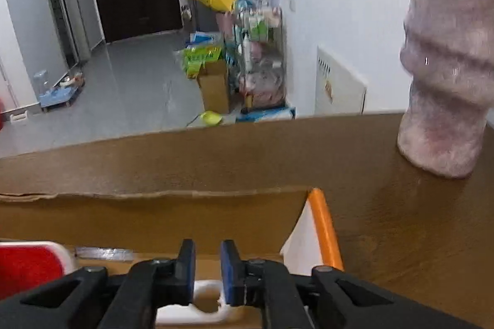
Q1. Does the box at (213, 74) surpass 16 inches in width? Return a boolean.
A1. false

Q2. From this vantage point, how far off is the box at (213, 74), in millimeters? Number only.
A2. 1890

